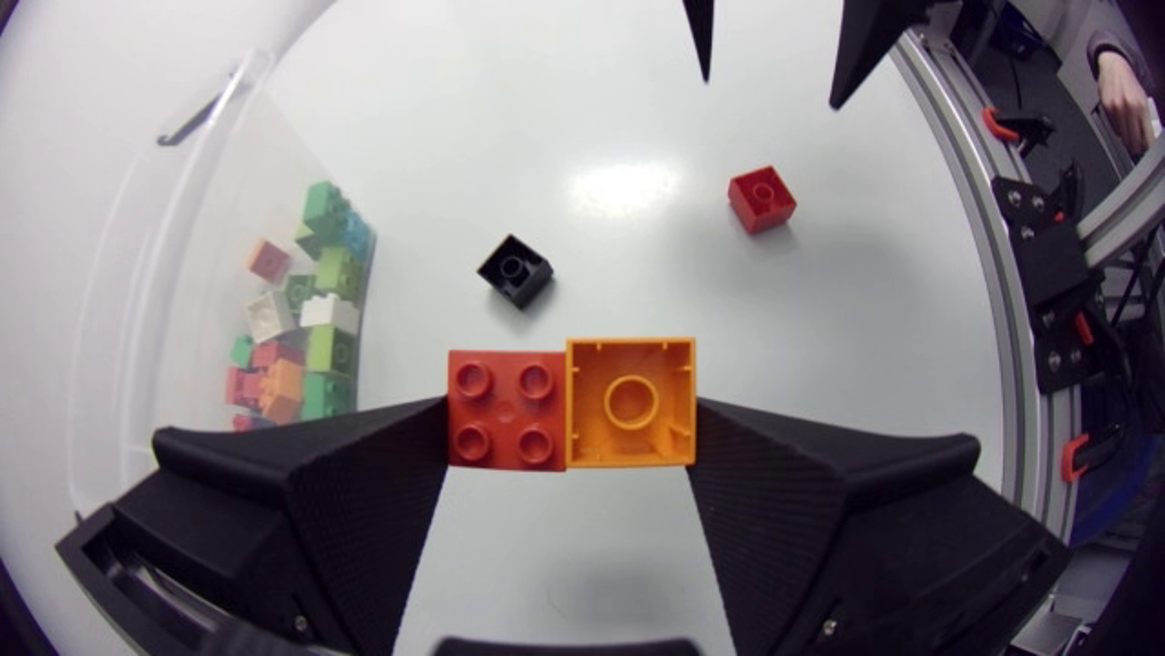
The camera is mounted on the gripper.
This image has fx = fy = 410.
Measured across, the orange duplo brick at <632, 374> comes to 3.2 cm.
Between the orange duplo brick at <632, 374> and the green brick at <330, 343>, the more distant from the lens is the green brick.
